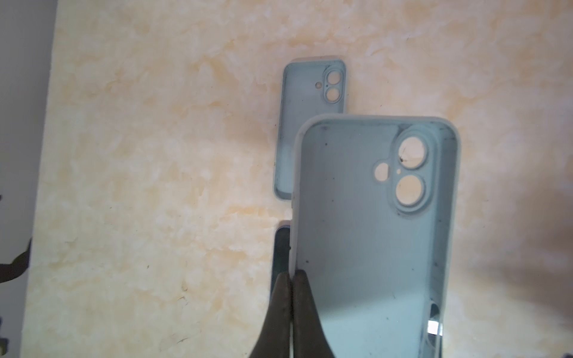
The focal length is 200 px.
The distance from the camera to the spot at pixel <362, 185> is 95 millimeters.
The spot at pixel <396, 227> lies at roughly 98 millimeters from the camera.
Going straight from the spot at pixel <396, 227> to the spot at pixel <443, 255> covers 25 millimeters.
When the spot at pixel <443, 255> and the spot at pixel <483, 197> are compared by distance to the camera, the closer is the spot at pixel <443, 255>.
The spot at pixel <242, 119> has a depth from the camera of 251 millimeters.
